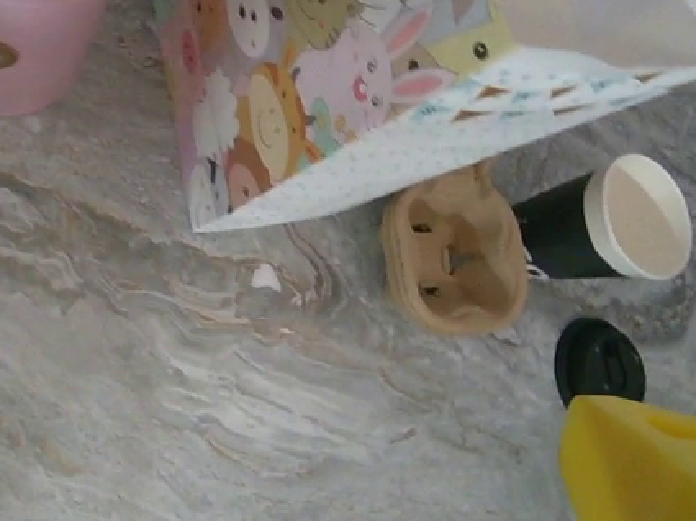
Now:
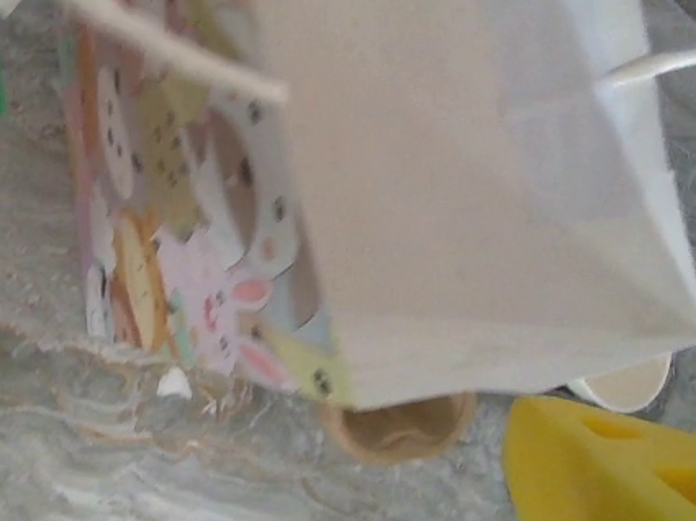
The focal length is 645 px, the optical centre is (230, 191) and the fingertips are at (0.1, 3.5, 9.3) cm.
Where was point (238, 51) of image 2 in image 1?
out of view
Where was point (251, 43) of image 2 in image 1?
out of view
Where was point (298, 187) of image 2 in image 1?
out of view
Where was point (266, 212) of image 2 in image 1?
out of view
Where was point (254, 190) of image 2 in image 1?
out of view
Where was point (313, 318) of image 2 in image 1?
[473, 4]
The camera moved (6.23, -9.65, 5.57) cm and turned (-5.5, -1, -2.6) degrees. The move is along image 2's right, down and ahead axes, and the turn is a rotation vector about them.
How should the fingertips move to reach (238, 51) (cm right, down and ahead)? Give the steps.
In image 1: out of view, so can't triangulate
Depth by eye ≈ 13.6 cm
Right of the camera = (x − centre x) × depth / focal length = (238 − 230) × 13.6 / 645 = 0.2 cm
Down from the camera = (y − centre y) × depth / focal length = (51 − 191) × 13.6 / 645 = -3.0 cm
From the fingertips = (right, down, depth) − fingertips = (0.2, -3.0, 13.6) − (0.1, 3.5, 9.3) = (0.1, -6.5, 4.3) cm
Would the fingertips close on that exact spot? no
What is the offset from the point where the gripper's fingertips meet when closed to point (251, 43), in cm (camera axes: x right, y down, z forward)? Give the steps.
In image 1: out of view, so can't triangulate
Depth by eye ≈ 13.0 cm
Right of the camera = (x − centre x) × depth / focal length = (251 − 230) × 13.0 / 645 = 0.4 cm
Down from the camera = (y − centre y) × depth / focal length = (43 − 191) × 13.0 / 645 = -3.0 cm
From the fingertips = (right, down, depth) − fingertips = (0.4, -3.0, 13.0) − (0.1, 3.5, 9.3) = (0.3, -6.5, 3.7) cm
Would the fingertips close on that exact spot? no
